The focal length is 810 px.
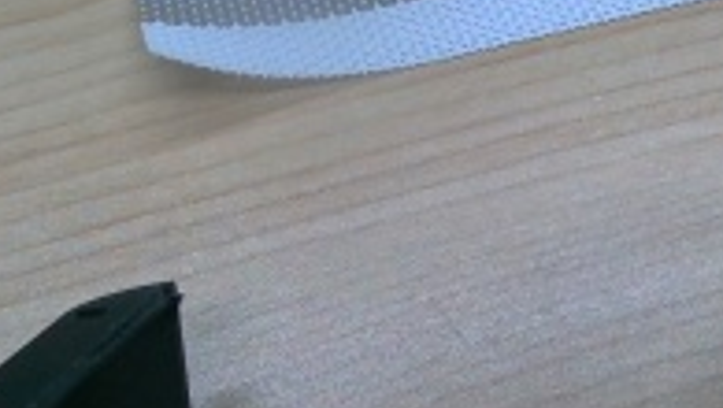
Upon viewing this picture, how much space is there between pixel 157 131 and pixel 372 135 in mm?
34

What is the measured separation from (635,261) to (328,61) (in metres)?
0.059

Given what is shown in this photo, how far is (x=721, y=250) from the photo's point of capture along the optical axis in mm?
111

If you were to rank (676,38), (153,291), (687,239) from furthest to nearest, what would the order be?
(676,38)
(687,239)
(153,291)

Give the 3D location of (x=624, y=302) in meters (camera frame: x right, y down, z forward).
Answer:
(0.036, 0.014, 0.108)

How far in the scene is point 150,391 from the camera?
3.25 inches

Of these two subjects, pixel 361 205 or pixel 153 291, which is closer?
pixel 153 291

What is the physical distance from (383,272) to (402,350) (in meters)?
0.012

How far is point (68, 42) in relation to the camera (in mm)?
143

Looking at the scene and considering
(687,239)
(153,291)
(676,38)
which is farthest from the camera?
(676,38)

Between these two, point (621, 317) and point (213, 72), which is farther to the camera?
point (213, 72)

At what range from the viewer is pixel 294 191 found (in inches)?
4.82

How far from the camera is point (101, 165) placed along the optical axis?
128mm

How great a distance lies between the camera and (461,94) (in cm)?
13.0

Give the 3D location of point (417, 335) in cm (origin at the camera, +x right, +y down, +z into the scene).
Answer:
(0.8, 1.8, 10.8)

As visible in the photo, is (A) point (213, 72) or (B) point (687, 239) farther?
(A) point (213, 72)

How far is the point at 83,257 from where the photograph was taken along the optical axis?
4.70 inches

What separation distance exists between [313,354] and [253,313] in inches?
0.42

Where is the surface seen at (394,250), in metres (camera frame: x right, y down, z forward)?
(0.005, 0.007, 0.115)

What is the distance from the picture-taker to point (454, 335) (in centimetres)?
10.7

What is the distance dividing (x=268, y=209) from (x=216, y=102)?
0.075ft

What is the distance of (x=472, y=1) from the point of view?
0.461 ft
